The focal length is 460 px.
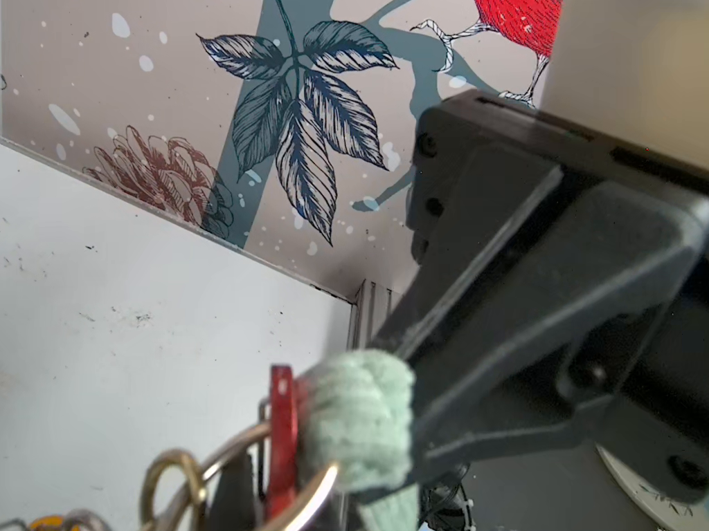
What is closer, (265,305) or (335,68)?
(335,68)

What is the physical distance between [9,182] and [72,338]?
29.3cm

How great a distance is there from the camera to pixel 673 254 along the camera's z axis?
104mm

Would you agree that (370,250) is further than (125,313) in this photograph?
Yes

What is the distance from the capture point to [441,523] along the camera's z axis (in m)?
0.583

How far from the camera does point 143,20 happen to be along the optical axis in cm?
60.8

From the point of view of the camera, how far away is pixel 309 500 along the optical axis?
0.081 m

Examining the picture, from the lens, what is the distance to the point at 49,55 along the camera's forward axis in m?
0.649

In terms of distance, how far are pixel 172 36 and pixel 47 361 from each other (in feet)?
1.457

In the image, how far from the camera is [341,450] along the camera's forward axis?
89 millimetres

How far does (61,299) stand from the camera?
1.786ft

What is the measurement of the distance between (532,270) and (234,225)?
0.747 m

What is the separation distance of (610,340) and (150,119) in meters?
0.735

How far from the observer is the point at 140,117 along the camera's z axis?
0.698 metres

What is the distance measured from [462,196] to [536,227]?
20mm

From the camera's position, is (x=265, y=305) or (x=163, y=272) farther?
(x=265, y=305)

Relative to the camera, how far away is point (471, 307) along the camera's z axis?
0.105 metres

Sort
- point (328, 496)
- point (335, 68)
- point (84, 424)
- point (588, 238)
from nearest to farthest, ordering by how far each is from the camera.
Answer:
point (328, 496)
point (588, 238)
point (84, 424)
point (335, 68)

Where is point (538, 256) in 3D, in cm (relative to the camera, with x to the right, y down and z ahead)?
(3.7, -0.3, 10.6)

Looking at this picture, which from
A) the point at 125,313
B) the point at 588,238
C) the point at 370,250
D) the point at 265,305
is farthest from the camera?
the point at 370,250

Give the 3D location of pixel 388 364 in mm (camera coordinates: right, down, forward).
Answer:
(5, 17, 94)

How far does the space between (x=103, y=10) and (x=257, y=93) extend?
25.7cm

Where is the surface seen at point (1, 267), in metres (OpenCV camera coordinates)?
(-0.448, 0.005, 0.532)
